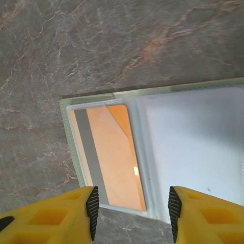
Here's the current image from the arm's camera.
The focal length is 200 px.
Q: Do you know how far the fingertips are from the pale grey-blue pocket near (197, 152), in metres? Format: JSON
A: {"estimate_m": 0.051}
